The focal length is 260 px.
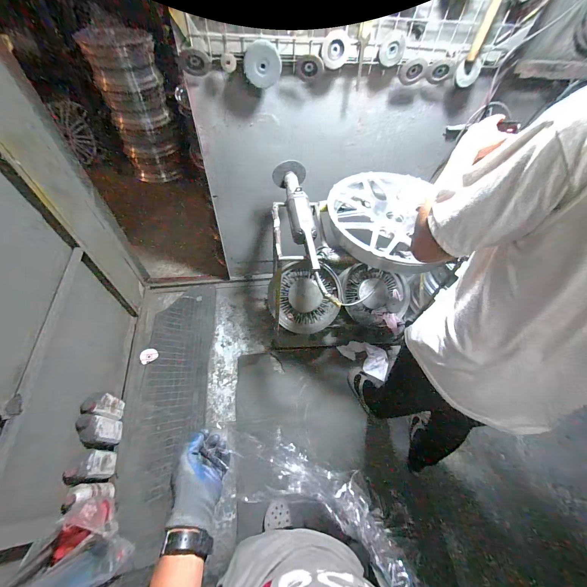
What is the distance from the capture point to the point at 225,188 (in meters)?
1.145

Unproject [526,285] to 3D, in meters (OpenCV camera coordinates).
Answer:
(0.373, -0.012, 0.420)

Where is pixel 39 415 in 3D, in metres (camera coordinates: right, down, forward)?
(-0.730, 0.349, 0.752)

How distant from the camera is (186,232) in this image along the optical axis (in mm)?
1897

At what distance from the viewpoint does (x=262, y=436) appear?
114.3 cm

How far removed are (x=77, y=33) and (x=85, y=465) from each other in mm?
2168

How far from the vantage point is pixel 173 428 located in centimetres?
117.0

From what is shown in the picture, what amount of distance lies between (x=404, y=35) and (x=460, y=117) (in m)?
0.424

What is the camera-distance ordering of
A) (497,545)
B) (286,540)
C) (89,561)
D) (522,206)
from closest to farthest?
(522,206), (286,540), (89,561), (497,545)

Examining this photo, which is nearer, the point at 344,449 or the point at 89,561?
the point at 89,561

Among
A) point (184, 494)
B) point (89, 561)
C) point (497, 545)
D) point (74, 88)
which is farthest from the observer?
point (74, 88)

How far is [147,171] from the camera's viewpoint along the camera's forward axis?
200.0cm

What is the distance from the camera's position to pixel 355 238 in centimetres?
82.4

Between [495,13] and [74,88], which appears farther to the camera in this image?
[74,88]

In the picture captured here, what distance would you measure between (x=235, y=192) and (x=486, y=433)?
155.2 centimetres

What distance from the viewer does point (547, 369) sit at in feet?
1.535

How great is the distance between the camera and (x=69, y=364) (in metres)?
0.946

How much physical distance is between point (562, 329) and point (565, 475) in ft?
3.833

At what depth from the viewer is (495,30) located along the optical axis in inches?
31.86

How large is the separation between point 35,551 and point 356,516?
0.795 m

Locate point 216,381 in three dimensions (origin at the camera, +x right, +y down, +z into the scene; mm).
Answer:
(-380, 433, 1293)

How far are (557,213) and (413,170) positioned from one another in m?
0.975

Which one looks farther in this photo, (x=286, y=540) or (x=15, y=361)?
(x=15, y=361)
